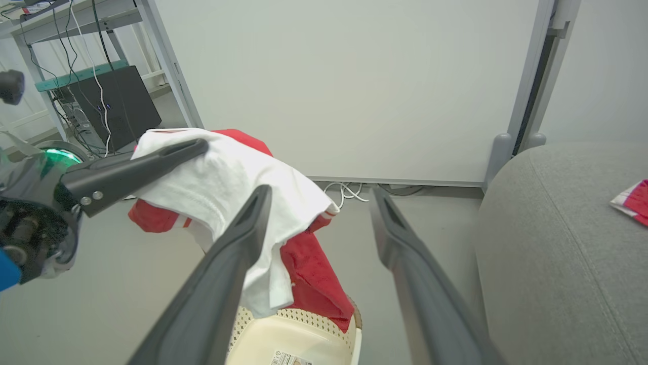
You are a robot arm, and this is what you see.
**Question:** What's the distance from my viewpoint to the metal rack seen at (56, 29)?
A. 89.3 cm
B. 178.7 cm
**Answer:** A

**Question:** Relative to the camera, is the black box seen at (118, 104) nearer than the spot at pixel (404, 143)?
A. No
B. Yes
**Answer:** A

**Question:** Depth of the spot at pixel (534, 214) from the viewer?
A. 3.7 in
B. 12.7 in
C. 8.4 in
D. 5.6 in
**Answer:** B

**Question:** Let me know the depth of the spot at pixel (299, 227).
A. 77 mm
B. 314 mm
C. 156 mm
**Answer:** C

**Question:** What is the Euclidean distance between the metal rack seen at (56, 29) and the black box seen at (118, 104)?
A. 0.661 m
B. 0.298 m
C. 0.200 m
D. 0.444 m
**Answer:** A

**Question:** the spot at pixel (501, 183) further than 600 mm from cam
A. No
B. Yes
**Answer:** A

